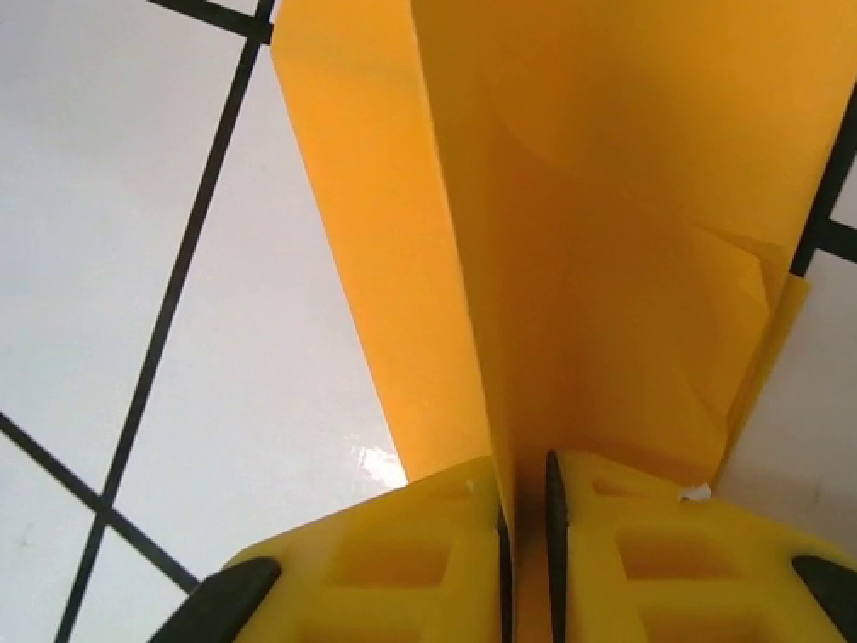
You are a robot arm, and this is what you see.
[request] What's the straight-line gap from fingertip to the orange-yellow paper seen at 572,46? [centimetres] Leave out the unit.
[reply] 6.3
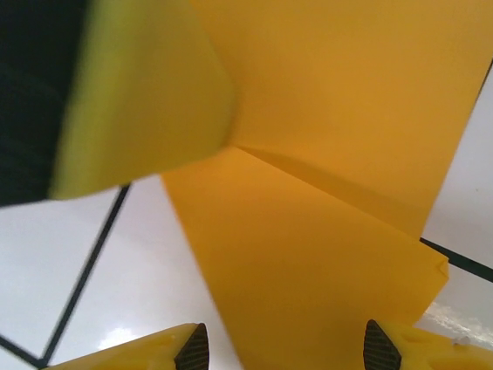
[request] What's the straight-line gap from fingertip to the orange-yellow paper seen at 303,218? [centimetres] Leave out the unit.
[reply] 4.2
